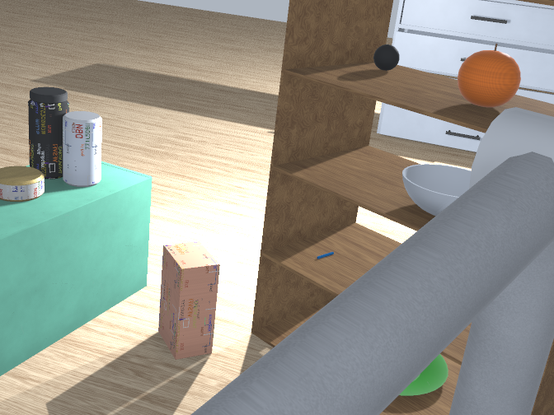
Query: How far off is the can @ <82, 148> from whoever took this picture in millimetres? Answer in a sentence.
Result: Relative to the camera, the can @ <82, 148> sits at a depth of 1191 millimeters.
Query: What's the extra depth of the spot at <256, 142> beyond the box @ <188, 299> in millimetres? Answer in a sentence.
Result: The additional distance from the camera to the spot at <256, 142>, beyond the box @ <188, 299>, is 1257 millimeters.
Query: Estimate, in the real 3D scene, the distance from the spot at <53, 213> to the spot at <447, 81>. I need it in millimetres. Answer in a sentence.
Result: The distance of the spot at <53, 213> from the spot at <447, 81> is about 673 millimeters.
